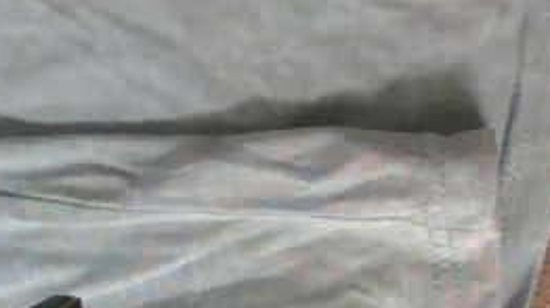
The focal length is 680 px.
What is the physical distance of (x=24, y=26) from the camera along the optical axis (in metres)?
0.22

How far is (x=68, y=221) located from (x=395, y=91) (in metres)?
0.11

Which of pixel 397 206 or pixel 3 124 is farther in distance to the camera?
pixel 3 124

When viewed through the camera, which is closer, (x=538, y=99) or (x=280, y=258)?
(x=538, y=99)

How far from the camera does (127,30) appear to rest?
0.706ft

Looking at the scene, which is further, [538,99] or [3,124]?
[3,124]

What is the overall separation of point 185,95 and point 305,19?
4.3cm

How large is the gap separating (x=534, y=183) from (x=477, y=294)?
0.04 meters

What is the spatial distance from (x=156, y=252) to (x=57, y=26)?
0.246ft

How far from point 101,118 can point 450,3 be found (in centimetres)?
11.2

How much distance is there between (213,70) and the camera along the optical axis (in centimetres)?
21.2

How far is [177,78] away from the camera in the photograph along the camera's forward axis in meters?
0.21

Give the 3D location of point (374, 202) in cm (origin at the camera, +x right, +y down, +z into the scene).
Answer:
(3.0, 1.4, 20.1)

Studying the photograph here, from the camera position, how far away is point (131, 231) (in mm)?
222

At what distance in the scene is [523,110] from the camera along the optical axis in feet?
0.64

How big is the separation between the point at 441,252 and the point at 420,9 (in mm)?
74

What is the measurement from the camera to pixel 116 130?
0.22m

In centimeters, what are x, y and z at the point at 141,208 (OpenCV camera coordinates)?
(-3.9, 1.6, 22.0)

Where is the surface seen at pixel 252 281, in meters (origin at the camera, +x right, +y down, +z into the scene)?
(-0.005, 0.039, 0.217)

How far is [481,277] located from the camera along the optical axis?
0.20 metres

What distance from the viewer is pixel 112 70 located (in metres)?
0.22
